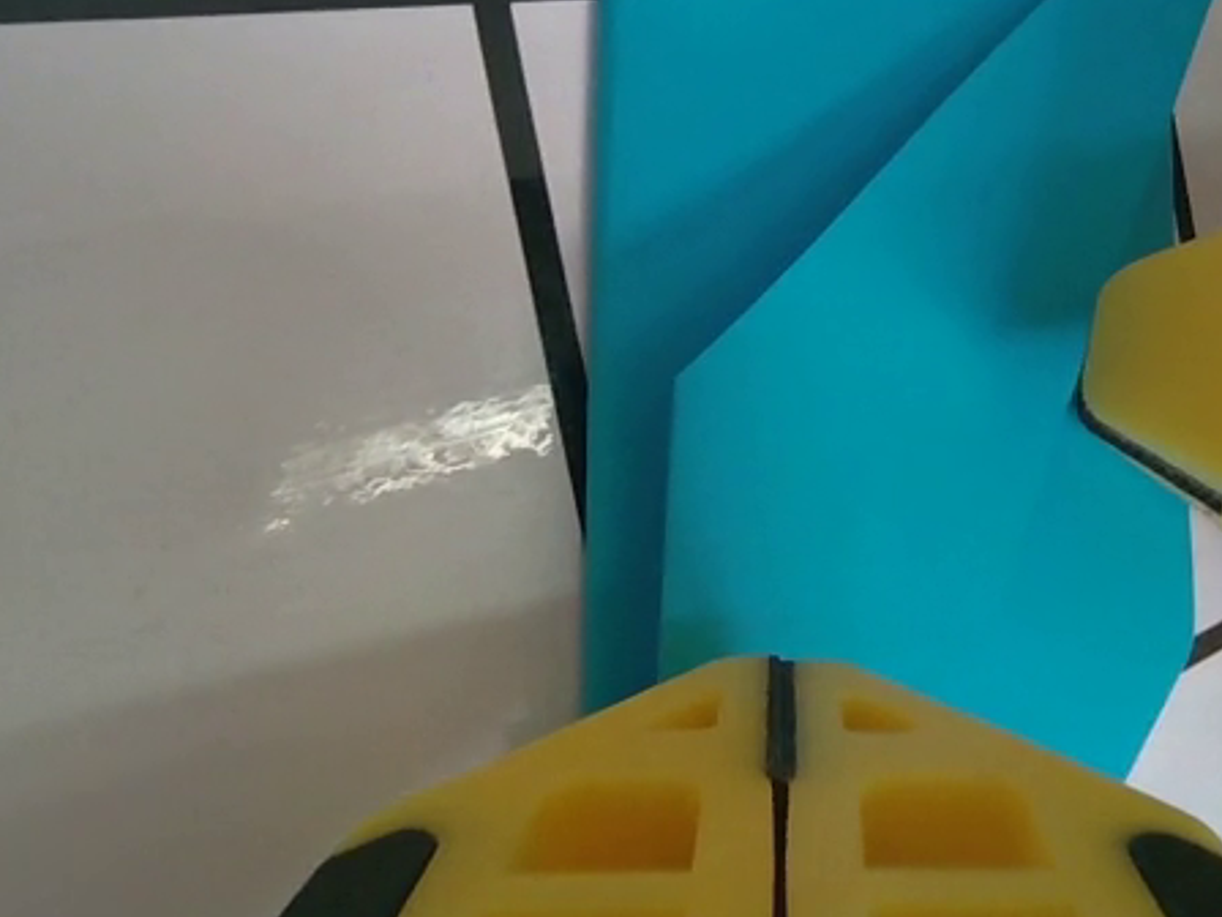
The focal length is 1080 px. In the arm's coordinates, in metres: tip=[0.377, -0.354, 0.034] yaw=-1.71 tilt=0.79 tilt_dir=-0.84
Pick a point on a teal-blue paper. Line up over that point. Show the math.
Teal-blue paper: pixel (885, 102)
Spot straight below the gripper: (671, 671)
Gap right in the image ≈ 0.028 m
Gap up in the image ≈ 0.066 m
Image right, in the arm's axes = (cos(yaw), sin(yaw)) = (cos(-1.71), sin(-1.71)) = (-0.139, -0.990)
Image up, in the arm's axes = (-sin(yaw), cos(yaw)) = (0.990, -0.139)
Move = gap right × image right + gap up × image up = 0.028 × (-0.139, -0.990) + 0.066 × (0.990, -0.139) = (0.061, -0.037) m
Goal = tip + move = (0.377, -0.354) + (0.061, -0.037) = (0.438, -0.391) m
Distance to move = √(0.061² + (-0.037)²) = 0.071 m
Lined up to begin with (within 0.02 m)? 0.071 ≥ 0.02, so no
